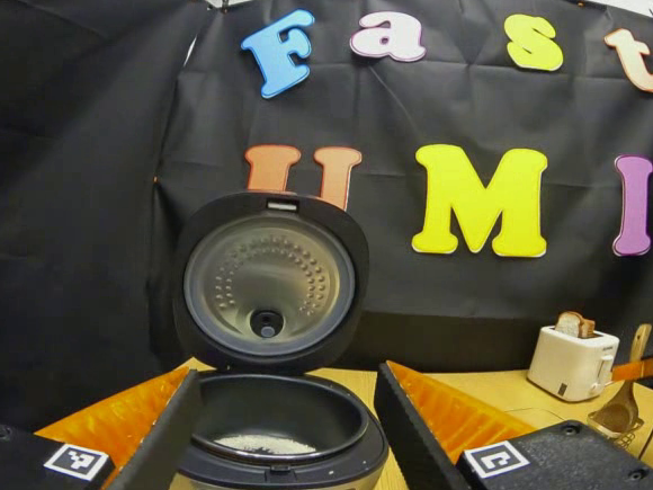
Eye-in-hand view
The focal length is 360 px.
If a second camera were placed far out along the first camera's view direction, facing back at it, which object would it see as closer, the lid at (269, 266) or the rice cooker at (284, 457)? The lid.
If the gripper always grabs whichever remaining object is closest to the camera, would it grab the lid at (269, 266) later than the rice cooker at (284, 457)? Yes.
